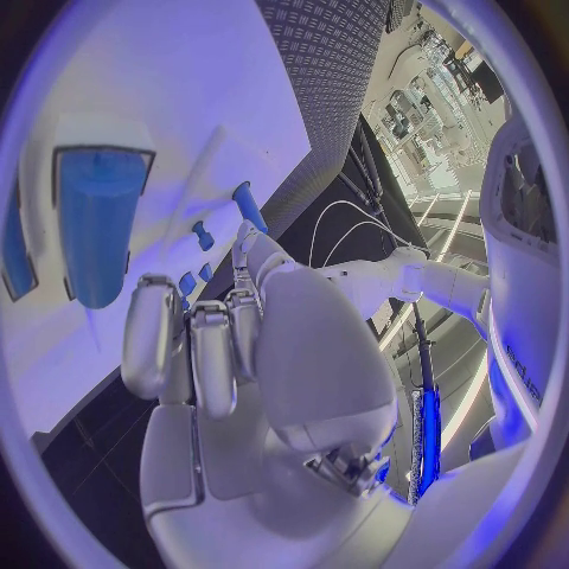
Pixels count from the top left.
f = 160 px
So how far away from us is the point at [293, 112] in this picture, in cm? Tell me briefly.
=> Somewhere near 10.9 centimeters.
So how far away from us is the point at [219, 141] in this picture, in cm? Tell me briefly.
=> Somewhere near 8.3 centimeters.
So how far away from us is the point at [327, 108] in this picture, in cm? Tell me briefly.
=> Somewhere near 13.3 centimeters.
